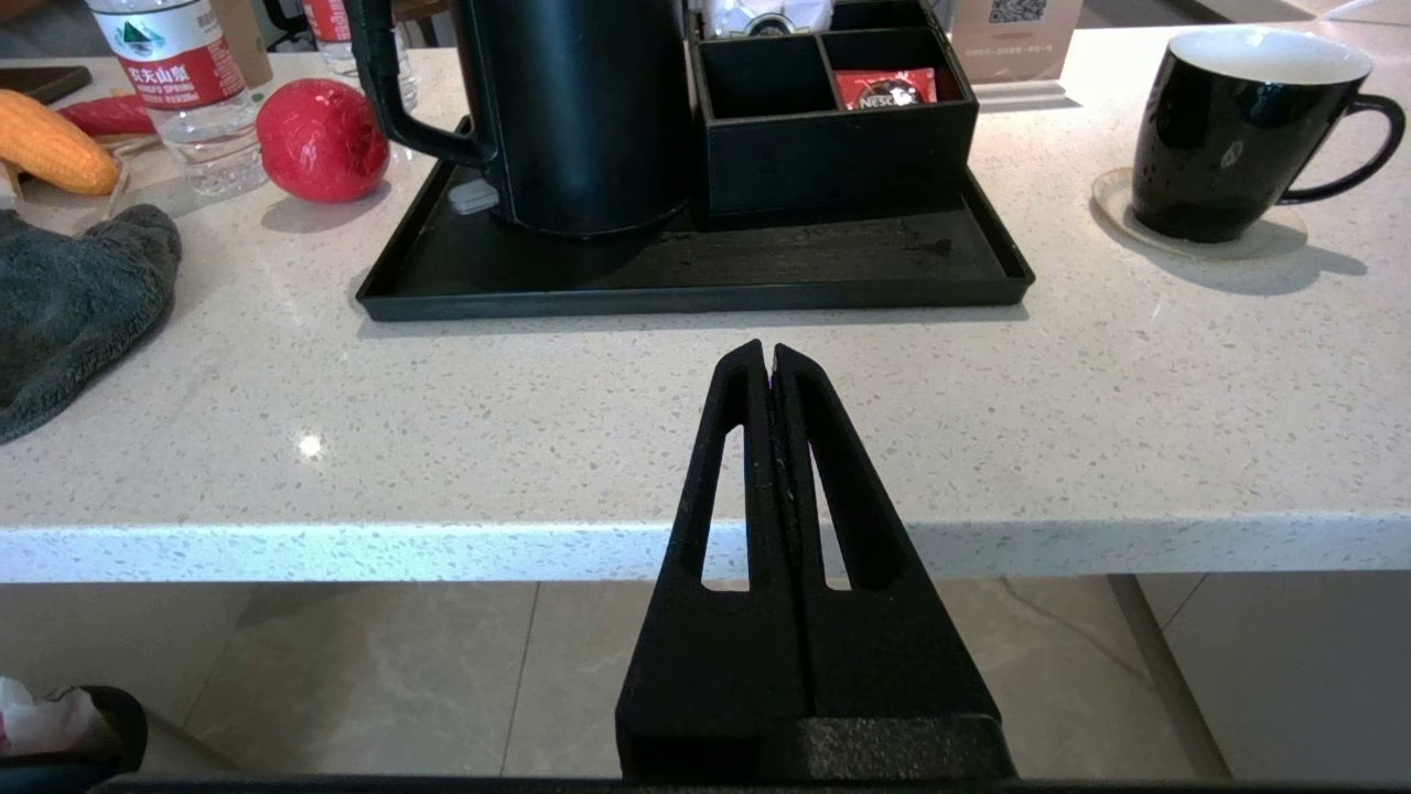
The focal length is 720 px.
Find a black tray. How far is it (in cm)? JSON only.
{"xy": [707, 275], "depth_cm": 41.0}
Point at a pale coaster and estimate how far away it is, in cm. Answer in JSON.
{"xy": [1115, 204], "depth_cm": 45.2}
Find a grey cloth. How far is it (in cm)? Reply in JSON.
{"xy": [67, 299], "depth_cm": 37.5}
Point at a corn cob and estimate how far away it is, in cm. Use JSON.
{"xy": [51, 142], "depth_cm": 48.7}
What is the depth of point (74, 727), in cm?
73.1
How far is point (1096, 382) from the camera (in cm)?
33.9
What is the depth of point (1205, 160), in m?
0.382
